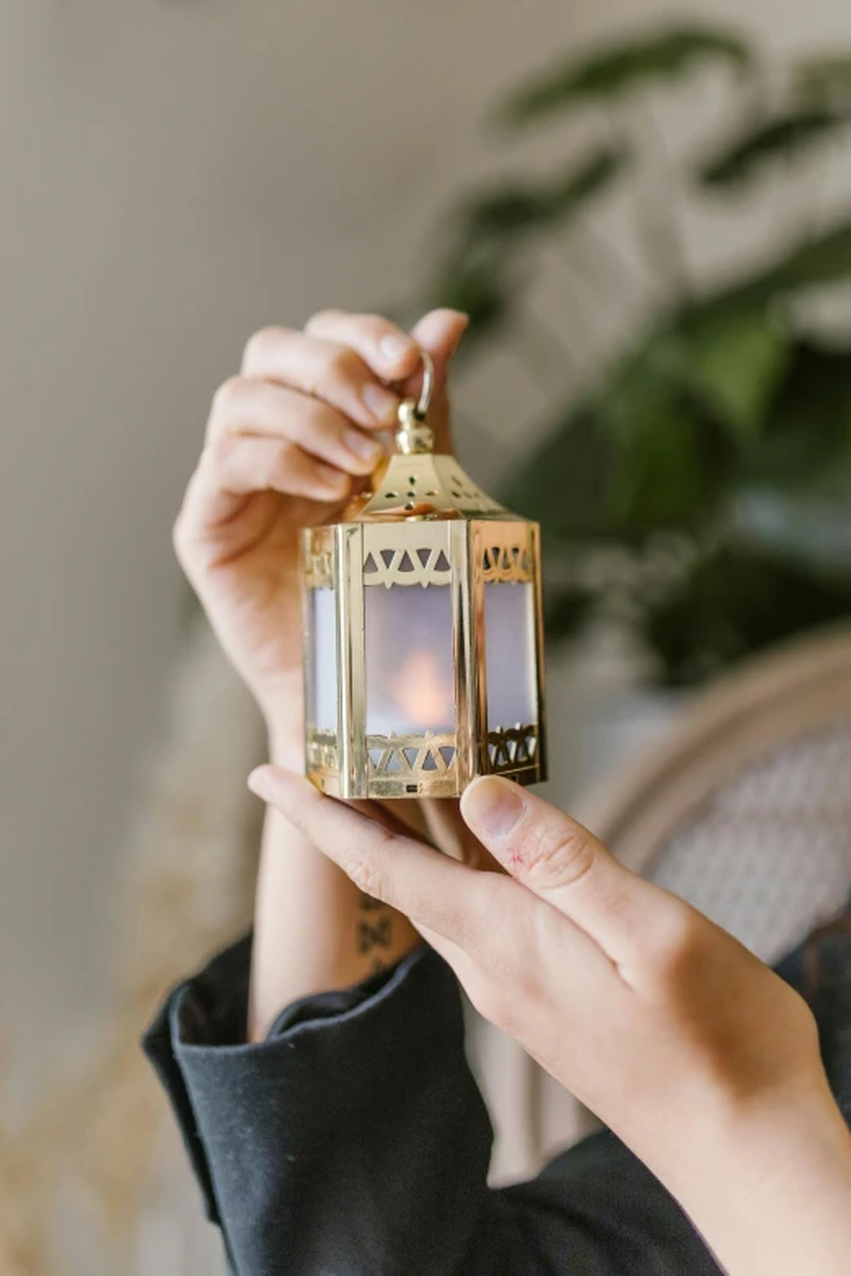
Can you measure the lantern hanging loop @ (418, 414) to the lantern @ (423, 631)?
Answer: roughly 3.3 inches
what is distance of the lantern @ (423, 631) to the camera
Answer: roughly 21.4 inches
What's the spatial distance between the point at (468, 641) and the point at (214, 492)?
Answer: roughly 5.1 inches
Which sits in front relative to the camera, the lantern hanging loop @ (418, 414) or the point at (496, 983)?
Answer: the point at (496, 983)
Now find how far the point at (496, 983) is from the point at (693, 975).
Answer: roughly 2.2 inches
Determine whether the point at (693, 975) is located at a distance greater than 30 inches from the camera. Write 1 for yes and 0 for no.
Answer: 0
